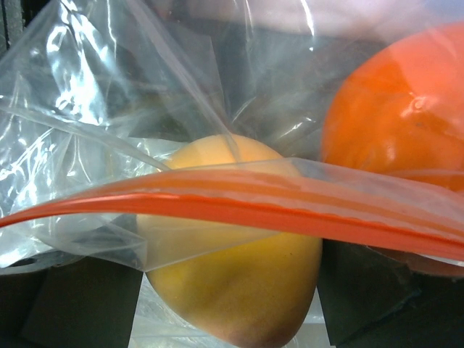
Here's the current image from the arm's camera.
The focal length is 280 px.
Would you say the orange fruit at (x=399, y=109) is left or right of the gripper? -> right
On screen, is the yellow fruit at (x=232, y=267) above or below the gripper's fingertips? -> below
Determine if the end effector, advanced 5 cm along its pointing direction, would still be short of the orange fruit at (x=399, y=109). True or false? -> false
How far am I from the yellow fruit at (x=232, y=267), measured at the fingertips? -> about 5 cm
